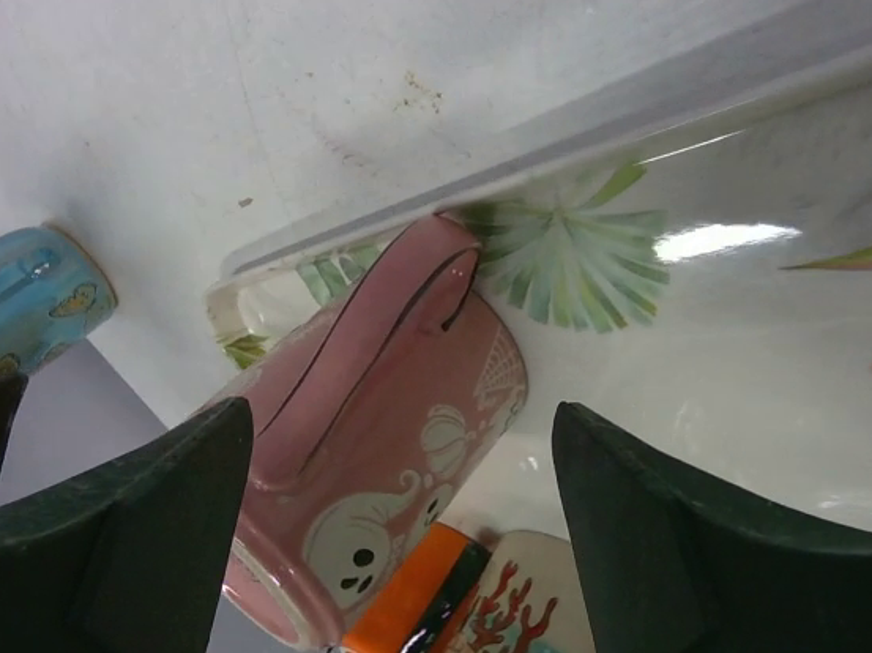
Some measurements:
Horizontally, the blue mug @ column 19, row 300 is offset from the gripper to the left.
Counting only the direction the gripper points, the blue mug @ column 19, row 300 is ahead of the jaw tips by eight inches.
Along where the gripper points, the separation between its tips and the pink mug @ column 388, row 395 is one inch.
